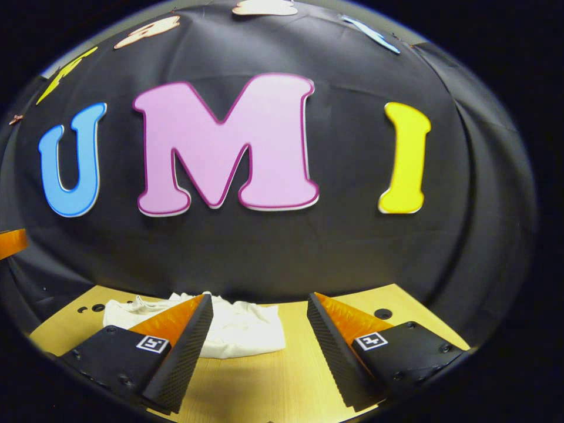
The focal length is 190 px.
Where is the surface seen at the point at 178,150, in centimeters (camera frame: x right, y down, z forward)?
(-17.9, -12.6, 28.4)

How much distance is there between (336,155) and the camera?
0.35m

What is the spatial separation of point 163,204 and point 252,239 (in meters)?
0.19

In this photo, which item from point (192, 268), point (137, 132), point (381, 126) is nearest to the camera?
point (137, 132)

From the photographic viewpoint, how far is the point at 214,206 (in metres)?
0.33

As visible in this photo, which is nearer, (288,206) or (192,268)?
(288,206)

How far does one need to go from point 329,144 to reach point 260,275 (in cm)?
36.1

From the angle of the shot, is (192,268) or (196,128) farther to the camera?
(192,268)

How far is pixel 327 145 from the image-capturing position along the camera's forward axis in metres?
0.34

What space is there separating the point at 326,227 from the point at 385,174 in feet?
0.64

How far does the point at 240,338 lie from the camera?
317 mm

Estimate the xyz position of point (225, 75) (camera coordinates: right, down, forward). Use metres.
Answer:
(-0.092, -0.300, 0.261)

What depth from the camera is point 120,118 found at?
0.760ft

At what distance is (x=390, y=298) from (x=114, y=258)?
0.82 m

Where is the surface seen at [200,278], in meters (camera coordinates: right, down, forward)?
(-0.201, 0.192, 0.413)

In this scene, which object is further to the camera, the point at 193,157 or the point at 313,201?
the point at 313,201

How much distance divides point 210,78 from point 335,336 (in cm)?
43.8

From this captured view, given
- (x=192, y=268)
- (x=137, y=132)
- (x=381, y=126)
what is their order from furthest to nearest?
1. (x=192, y=268)
2. (x=381, y=126)
3. (x=137, y=132)

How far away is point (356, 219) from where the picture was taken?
0.40 m

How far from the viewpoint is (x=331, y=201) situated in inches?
14.68

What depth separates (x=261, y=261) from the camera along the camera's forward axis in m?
0.41

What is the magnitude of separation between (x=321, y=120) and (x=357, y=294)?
0.54m

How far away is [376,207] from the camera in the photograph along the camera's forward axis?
1.305 ft
